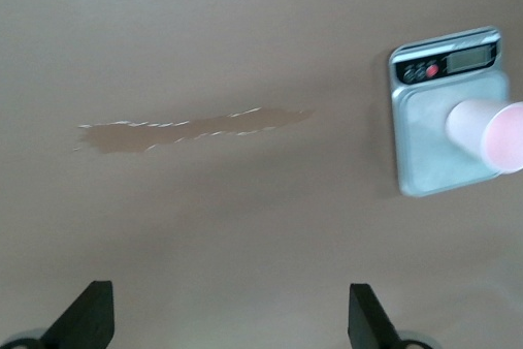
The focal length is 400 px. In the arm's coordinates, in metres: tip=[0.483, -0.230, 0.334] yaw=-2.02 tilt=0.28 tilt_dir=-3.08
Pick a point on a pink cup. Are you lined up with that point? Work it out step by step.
Pink cup: pixel (505, 133)
Spot straight below the gripper: (209, 102)
Error right in the picture ≈ 0.307 m
Error up in the picture ≈ -0.021 m
Picture right, in the arm's axes = (cos(yaw), sin(yaw)) = (cos(-2.02), sin(-2.02)) = (-0.434, -0.901)
Picture up, in the arm's axes = (-sin(yaw), cos(yaw)) = (0.901, -0.434)
Move = error right × picture right + error up × picture up = 0.307 × (-0.434, -0.901) + (-0.021) × (0.901, -0.434) = (-0.152, -0.267) m
Target = tip + move = (0.483, -0.230) + (-0.152, -0.267) = (0.331, -0.497) m
Length of the move = √((-0.152)² + (-0.267)²) = 0.307 m
Lined up (within 0.02 m)? 0.307 ≥ 0.02, so no
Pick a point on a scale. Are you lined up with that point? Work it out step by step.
Scale: pixel (436, 73)
Spot straight below the gripper: (209, 102)
Error right in the picture ≈ 0.281 m
Error up in the picture ≈ 0.028 m
Picture right, in the arm's axes = (cos(yaw), sin(yaw)) = (cos(-2.02), sin(-2.02)) = (-0.434, -0.901)
Picture up, in the arm's axes = (-sin(yaw), cos(yaw)) = (0.901, -0.434)
Move = error right × picture right + error up × picture up = 0.281 × (-0.434, -0.901) + 0.028 × (0.901, -0.434) = (-0.097, -0.265) m
Target = tip + move = (0.483, -0.230) + (-0.097, -0.265) = (0.386, -0.495) m
Length of the move = √((-0.097)² + (-0.265)²) = 0.282 m
Lined up (within 0.02 m)? 0.282 ≥ 0.02, so no
